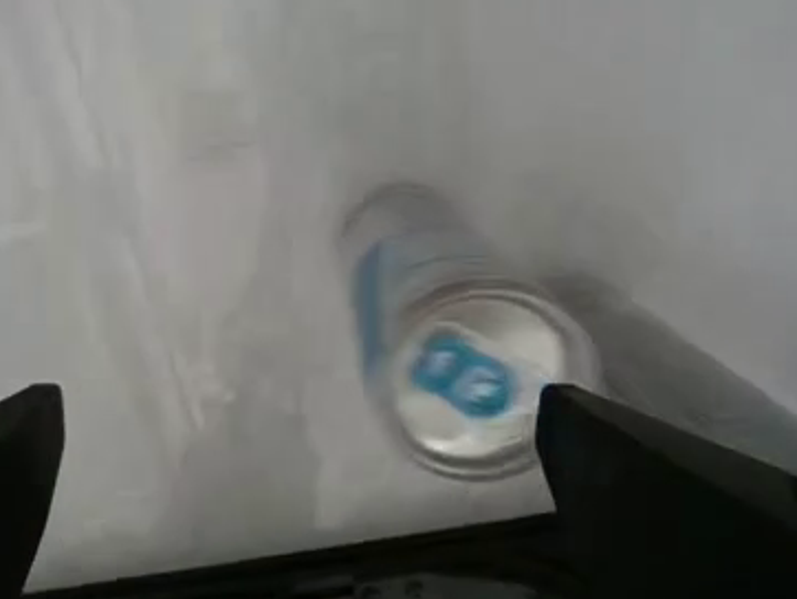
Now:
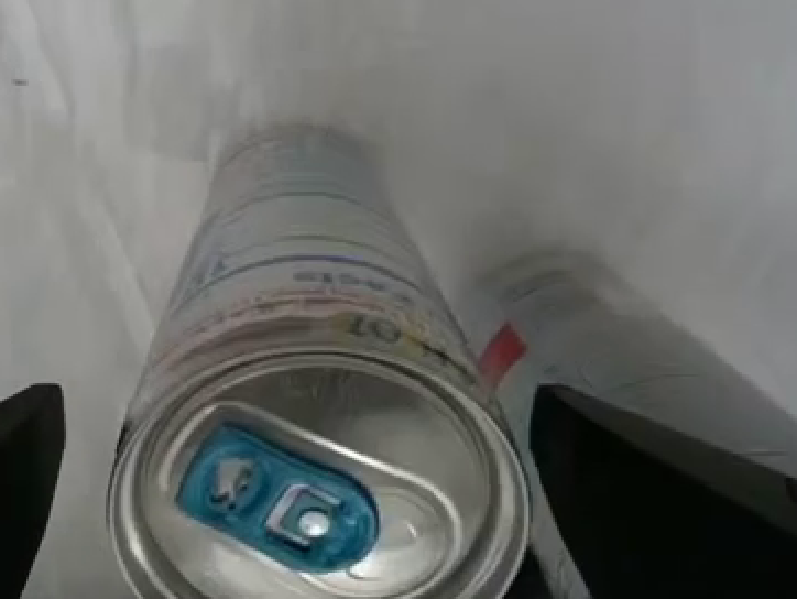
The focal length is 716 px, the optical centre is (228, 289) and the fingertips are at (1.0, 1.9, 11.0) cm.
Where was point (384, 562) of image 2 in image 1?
[515, 415]
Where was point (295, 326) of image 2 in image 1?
[472, 281]
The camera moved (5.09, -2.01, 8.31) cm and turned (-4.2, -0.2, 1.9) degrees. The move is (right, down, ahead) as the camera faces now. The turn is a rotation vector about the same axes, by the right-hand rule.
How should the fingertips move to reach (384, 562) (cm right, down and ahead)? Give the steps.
In image 1: (515, 415)
Lens distortion: small
With the camera's turn undone = (515, 415) rotated by (4.2, 0.2, -1.9) degrees = (518, 352)
Shift in y = 352 - 562 = -210 px
Pixels from centre = 352 - 289 = 63 px
Depth = (focal length * move down - pixels from centre * move ahead) / shift = (716 * (-2.01) - 63 * 8.31) / (-210) = (-1439.16 - 523.53) / (-210) = -1962.69 / (-210) = 9.3 cm
Right of the camera = (x - centre x) * depth / focal length = (384 - 228) * 9.3 / 716 = 2.0 cm
Down from the camera = (y - centre y) * depth / focal length = (562 - 289) * 9.3 / 716 = 3.5 cm
From the fingertips = (right, down, depth) - fingertips = (2.0, 3.5, 9.3) - (1.0, 1.9, 11.0) = (1.0, 1.6, -1.7) cm
Would closing now pinch that exact spot? maybe
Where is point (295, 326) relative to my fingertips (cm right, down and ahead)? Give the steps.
In image 1: (472, 281)
Lens distortion: small
With the camera's turn undone = (472, 281) rotated by (4.2, 0.2, -1.9) degrees = (474, 220)
Shift in x = 474 - 295 = 179 px
Pixels from centre = 474 - 228 = 246 px
Depth = (focal length * move right - pixels from centre * move ahead) / shift = (716 * 5.09 - 246 * 8.31) / 179 = (3644.44 - 2044.26) / 179 = 1600.18 / 179 = 8.9 cm
Right of the camera = (x - centre x) * depth / focal length = (295 - 228) * 8.9 / 716 = 0.8 cm
Down from the camera = (y - centre y) * depth / focal length = (326 - 289) * 8.9 / 716 = 0.5 cm
From the fingertips = (right, down, depth) - fingertips = (0.8, 0.5, 8.9) - (1.0, 1.9, 11.0) = (-0.2, -1.4, -2.1) cm
Would closing now pinch that exact spot? no
